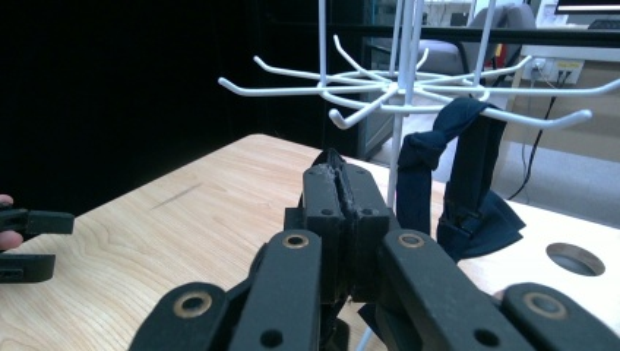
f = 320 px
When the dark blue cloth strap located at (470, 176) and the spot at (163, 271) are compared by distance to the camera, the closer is the dark blue cloth strap located at (470, 176).
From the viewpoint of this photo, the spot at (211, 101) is 132.3 cm away.
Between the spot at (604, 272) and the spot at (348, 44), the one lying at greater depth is the spot at (348, 44).
